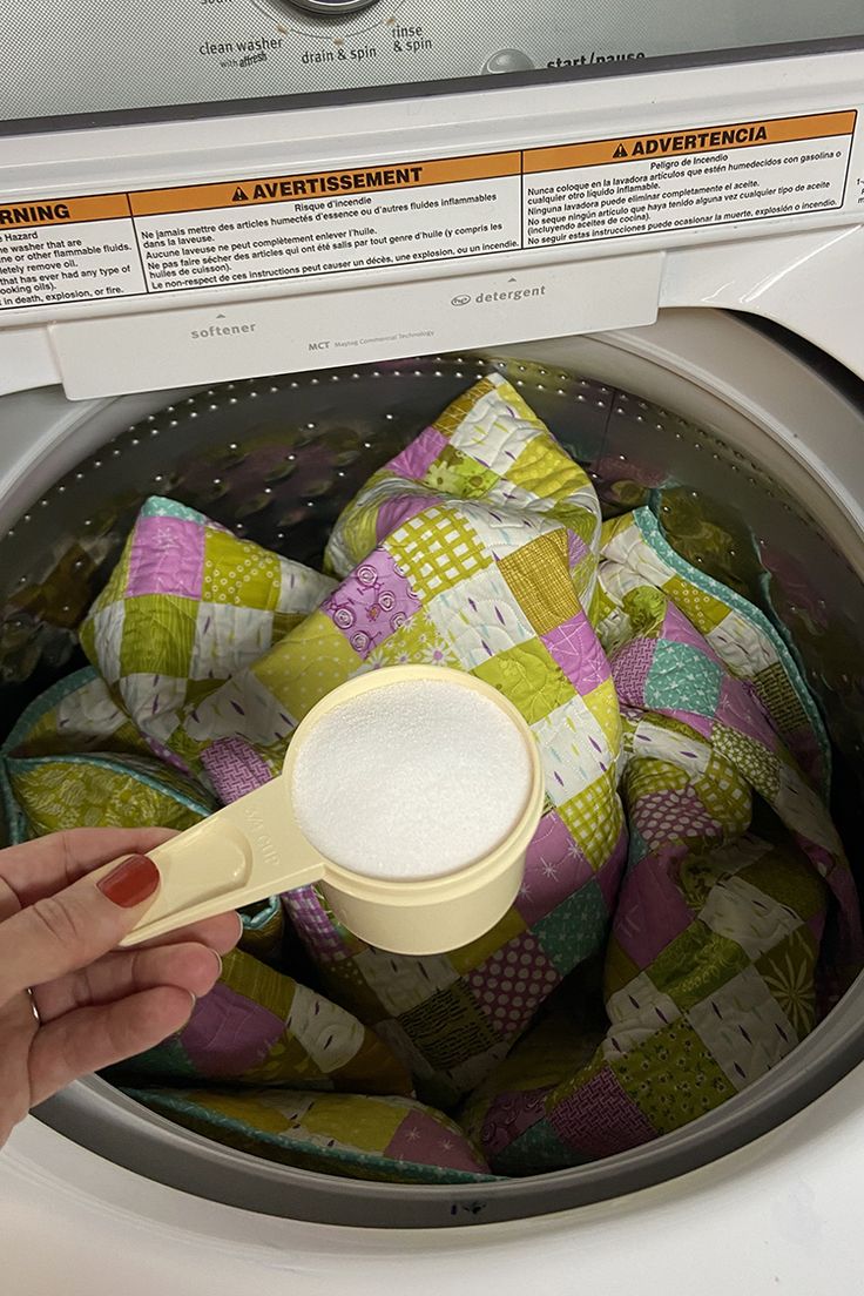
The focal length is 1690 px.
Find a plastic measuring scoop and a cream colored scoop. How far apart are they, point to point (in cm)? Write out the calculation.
Plastic measuring scoop: at (292, 861), depth: about 61.1 cm
Cream colored scoop: at (358, 876), depth: about 61.6 cm
Gap across the image: about 2.4 cm
Depth gap = 61.6 - 61.1 = 0.5 cm
Distance = sqrt(gap across the image^2 + depth gap^2) = sqrt(2.4^2 + 0.5^2) = 2.5 cm
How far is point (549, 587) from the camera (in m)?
0.79
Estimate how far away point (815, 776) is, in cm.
82.5
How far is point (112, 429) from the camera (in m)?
0.77
